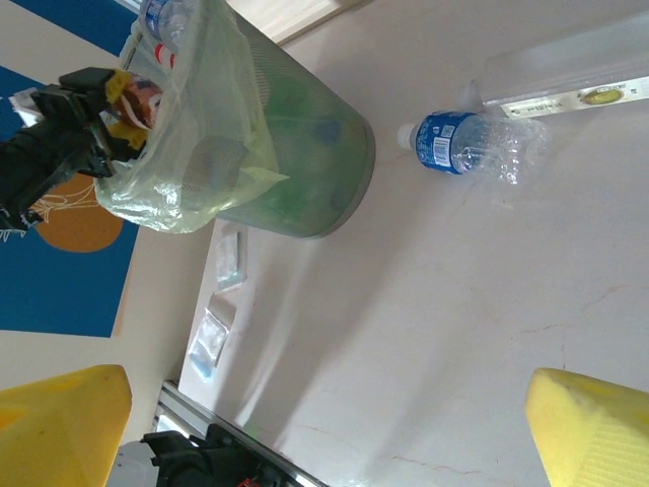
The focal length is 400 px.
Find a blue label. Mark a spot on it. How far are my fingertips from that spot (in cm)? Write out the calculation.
Where the fingertips would meet: pixel (328, 386), depth ≈ 9.4 cm
Blue label: pixel (436, 134), depth ≈ 40.8 cm
Ahead = object depth - fingertip depth = 40.8 - 9.4 = 31.4 cm
Right of the fingertips ≈ 11.6 cm
Down from the fingertips ≈ -14.6 cm
Total distance = √(ahead² + right² + down²) = √(31.4² + 11.6² + (-14.6)²) = 36.5 cm
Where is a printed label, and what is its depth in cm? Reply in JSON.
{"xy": [632, 90], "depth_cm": 32.1}
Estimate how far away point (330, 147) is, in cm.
49.0
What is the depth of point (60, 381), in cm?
8.0
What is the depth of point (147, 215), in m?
0.412
